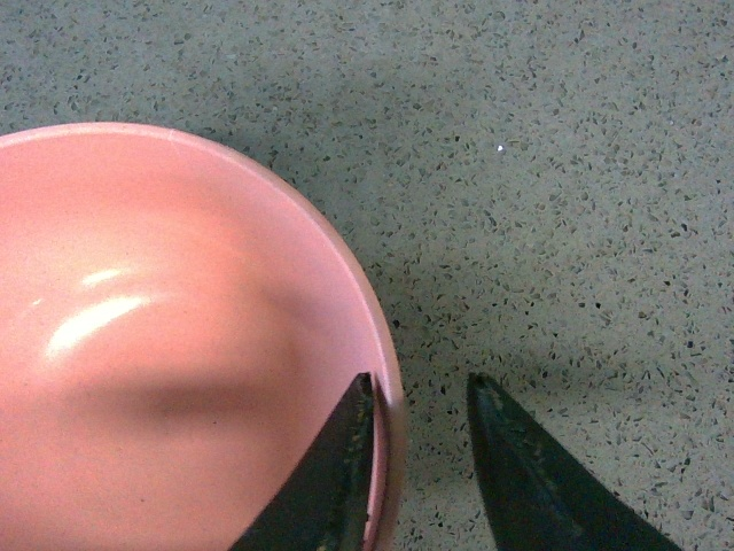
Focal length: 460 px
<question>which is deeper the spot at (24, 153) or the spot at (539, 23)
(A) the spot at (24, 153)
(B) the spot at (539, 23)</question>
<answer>(B) the spot at (539, 23)</answer>
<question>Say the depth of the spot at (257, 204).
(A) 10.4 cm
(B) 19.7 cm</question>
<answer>(A) 10.4 cm</answer>
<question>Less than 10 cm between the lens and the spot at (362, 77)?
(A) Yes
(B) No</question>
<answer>(B) No</answer>
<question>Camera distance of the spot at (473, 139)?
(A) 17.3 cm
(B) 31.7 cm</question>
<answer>(A) 17.3 cm</answer>
